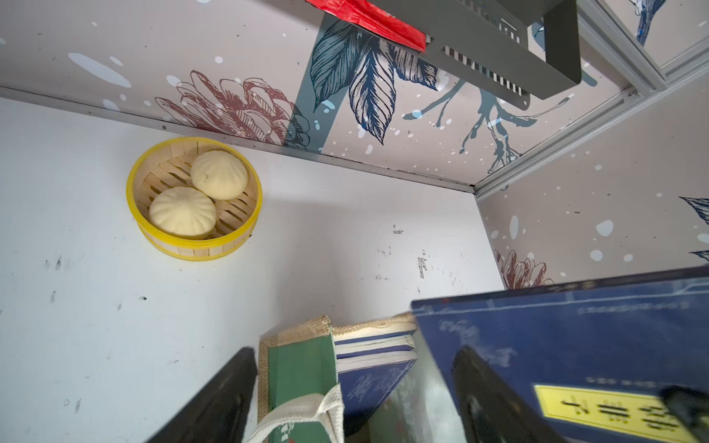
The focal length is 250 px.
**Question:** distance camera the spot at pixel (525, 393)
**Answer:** Roughly 166 millimetres

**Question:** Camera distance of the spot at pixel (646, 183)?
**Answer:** Roughly 514 millimetres

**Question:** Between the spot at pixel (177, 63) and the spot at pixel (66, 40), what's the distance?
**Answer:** Roughly 122 millimetres

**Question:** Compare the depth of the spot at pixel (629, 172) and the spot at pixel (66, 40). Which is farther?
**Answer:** The spot at pixel (629, 172)

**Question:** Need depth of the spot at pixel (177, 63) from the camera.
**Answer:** Roughly 374 millimetres

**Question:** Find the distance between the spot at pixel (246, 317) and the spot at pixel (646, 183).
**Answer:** Roughly 807 millimetres

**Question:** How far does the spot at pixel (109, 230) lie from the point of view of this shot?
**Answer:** Roughly 336 millimetres

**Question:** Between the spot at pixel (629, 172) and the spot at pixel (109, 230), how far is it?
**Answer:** Roughly 957 millimetres

